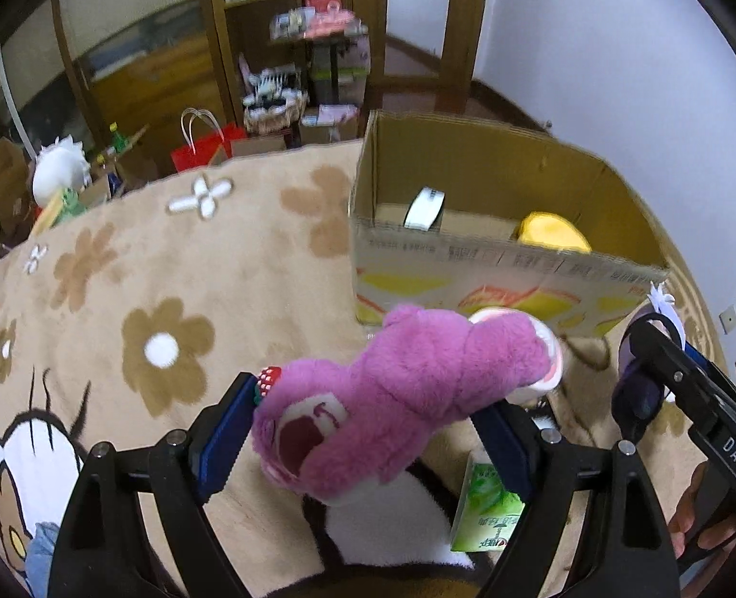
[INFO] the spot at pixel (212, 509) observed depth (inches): 6
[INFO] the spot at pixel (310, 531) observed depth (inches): 6
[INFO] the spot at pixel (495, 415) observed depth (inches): 3
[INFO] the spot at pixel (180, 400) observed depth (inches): 8
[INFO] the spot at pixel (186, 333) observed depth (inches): 9
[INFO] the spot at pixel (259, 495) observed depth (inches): 7
